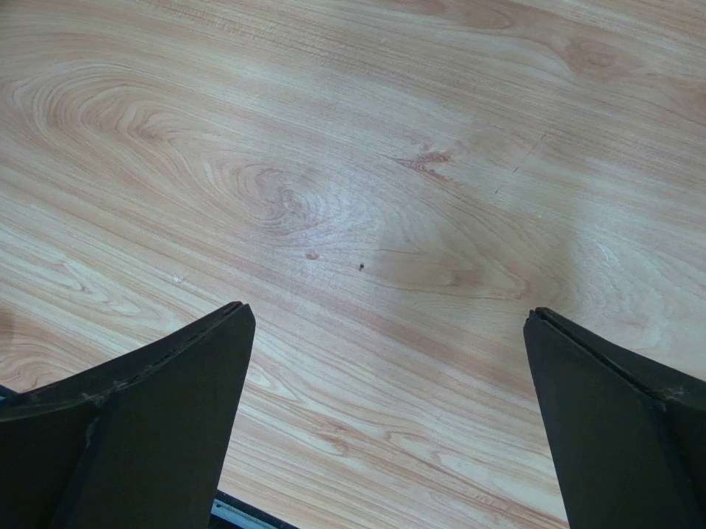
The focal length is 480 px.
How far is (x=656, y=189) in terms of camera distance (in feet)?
0.587

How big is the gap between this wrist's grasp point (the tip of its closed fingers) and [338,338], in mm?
84

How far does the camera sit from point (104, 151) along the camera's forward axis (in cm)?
24.6

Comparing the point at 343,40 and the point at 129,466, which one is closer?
the point at 129,466

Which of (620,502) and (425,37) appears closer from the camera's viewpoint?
(620,502)

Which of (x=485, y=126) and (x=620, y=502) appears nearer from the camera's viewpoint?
(x=620, y=502)

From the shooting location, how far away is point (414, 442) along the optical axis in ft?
0.750

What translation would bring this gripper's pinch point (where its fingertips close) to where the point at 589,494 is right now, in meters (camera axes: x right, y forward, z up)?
(0.040, -0.051, -0.033)

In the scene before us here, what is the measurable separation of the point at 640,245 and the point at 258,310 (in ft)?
0.575

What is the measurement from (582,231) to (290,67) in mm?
145

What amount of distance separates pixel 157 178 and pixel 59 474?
0.638 feet

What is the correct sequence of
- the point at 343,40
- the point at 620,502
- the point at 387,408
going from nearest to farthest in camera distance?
the point at 620,502
the point at 343,40
the point at 387,408

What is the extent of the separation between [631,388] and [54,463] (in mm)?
91

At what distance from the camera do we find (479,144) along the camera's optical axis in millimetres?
195

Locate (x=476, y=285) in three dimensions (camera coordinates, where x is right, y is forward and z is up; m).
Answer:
(0.055, 0.206, -0.009)

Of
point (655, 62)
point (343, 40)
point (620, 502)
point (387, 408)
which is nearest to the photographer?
point (620, 502)

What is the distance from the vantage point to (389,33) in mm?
197

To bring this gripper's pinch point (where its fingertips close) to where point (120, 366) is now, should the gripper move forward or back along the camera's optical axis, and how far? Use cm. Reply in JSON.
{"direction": "back", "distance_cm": 5.0}

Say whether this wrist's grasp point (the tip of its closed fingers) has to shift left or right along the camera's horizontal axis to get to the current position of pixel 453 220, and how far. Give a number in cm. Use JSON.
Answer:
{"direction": "right", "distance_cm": 3.3}

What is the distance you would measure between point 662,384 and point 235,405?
0.109 metres

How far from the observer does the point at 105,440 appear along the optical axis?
0.258ft

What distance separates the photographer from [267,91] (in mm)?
217

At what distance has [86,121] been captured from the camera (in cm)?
24.6

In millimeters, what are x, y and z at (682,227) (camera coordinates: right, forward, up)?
(132, 179, 15)

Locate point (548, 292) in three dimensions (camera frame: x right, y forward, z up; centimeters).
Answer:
(8.4, 19.8, -1.2)

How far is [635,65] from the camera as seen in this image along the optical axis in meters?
0.174

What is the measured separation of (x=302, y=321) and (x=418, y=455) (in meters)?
0.087
